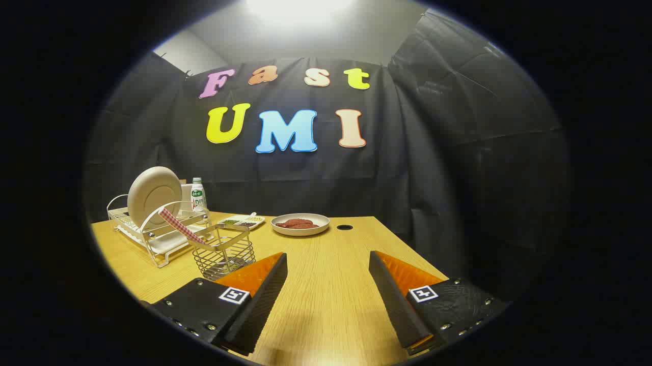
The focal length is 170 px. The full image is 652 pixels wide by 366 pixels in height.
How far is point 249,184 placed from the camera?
830 millimetres

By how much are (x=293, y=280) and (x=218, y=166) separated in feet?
2.890

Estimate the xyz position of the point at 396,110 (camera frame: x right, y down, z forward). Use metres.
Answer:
(0.435, -0.588, 0.901)

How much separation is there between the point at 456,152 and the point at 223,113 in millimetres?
1305

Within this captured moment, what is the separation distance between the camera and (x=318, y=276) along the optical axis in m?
0.245

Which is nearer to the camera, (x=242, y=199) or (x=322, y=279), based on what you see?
(x=322, y=279)

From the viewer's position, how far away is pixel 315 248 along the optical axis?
0.376 m

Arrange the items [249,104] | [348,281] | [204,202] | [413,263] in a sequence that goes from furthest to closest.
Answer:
[249,104] → [204,202] → [413,263] → [348,281]

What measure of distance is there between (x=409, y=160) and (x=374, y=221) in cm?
50.5

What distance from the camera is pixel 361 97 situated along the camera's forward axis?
891 mm

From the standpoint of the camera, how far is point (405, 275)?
95mm

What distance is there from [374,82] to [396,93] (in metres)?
0.176

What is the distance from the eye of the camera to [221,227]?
240mm

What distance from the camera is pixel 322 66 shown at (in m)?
0.855

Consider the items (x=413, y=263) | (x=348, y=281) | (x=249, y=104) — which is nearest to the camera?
(x=348, y=281)

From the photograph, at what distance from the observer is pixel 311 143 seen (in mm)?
861

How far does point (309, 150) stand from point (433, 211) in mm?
739

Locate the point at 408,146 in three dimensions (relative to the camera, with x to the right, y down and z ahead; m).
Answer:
(0.472, -0.298, 0.880)

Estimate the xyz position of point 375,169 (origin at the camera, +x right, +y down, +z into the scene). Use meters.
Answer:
(0.252, -0.131, 0.886)

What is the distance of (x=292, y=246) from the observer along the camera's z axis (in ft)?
1.238

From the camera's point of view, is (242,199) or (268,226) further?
(242,199)

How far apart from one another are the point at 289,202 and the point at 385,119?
800mm

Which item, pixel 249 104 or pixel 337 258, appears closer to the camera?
pixel 337 258
